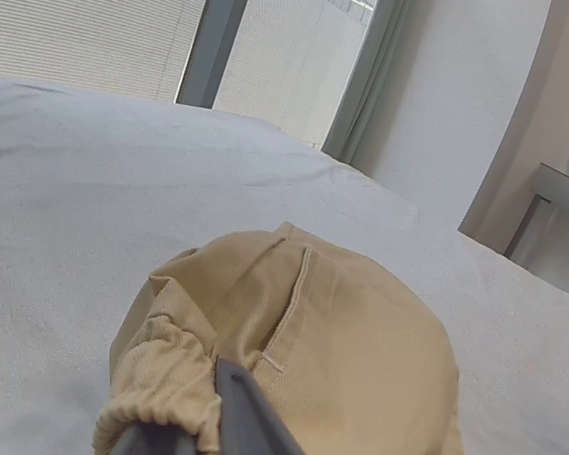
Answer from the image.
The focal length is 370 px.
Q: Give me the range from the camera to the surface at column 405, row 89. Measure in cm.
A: 198.2
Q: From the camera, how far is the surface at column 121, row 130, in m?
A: 0.743
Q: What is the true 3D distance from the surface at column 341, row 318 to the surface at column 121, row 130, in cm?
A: 75.3
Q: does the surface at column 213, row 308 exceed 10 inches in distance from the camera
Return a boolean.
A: false
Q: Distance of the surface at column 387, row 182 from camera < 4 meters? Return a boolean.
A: true
